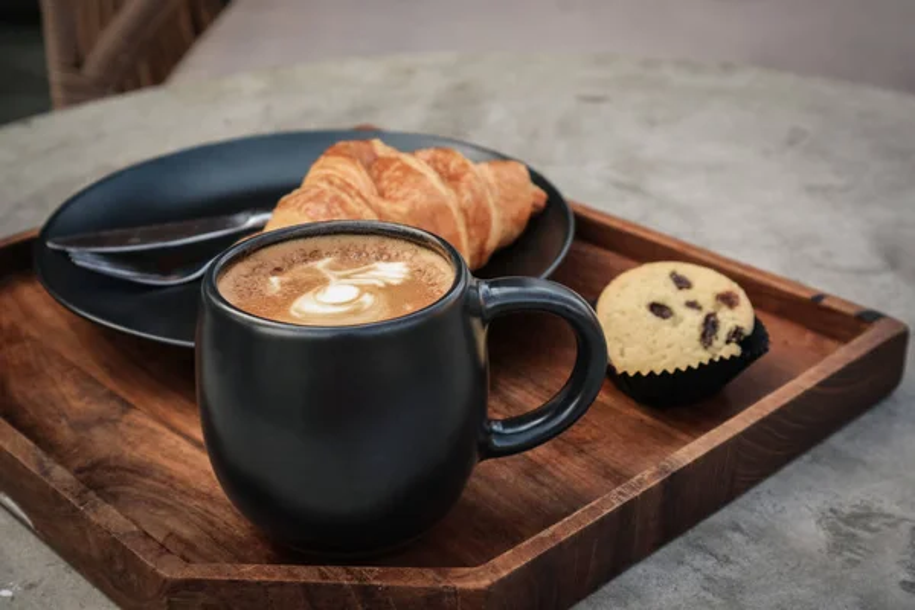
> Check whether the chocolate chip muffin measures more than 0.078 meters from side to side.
no
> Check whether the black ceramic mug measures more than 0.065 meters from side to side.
yes
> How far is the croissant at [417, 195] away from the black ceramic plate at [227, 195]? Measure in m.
0.121 meters
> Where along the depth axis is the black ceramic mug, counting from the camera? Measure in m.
0.503 meters
